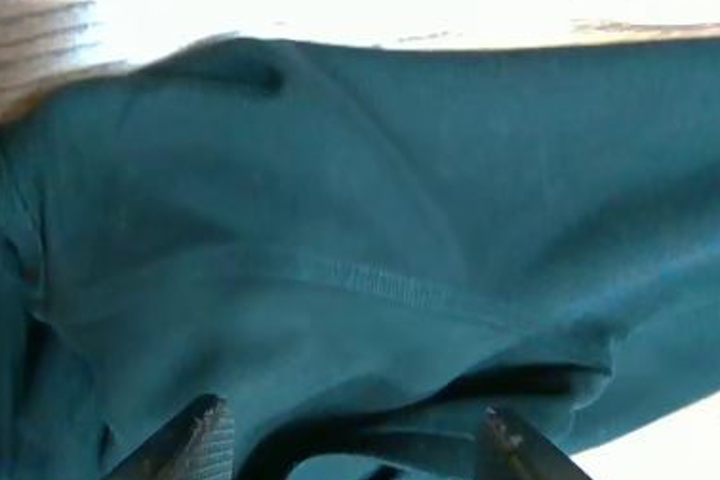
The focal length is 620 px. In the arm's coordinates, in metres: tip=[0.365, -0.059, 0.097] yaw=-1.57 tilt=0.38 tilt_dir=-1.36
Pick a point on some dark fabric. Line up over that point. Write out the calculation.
Dark fabric: pixel (317, 191)
Going straight down, the gripper lands at: (230, 201)
Error right in the image ≈ 0.027 m
Error up in the image ≈ 0.000 m
Image right, in the arm's axes = (cos(yaw), sin(yaw)) = (cos(-1.57), sin(-1.57)) = (0.001, -1.000)
Image up, in the arm's axes = (-sin(yaw), cos(yaw)) = (1.000, 0.001)
Move = error right × image right + error up × image up = 0.027 × (0.001, -1.000) + 0.000 × (1.000, 0.001) = (0.000, -0.027) m
Goal = tip + move = (0.365, -0.059) + (0.000, -0.027) = (0.365, -0.086) m
Distance to move = √(0.000² + (-0.027)²) = 0.027 m
Lined up already (within 0.02 m)? 0.027 ≥ 0.02, so no
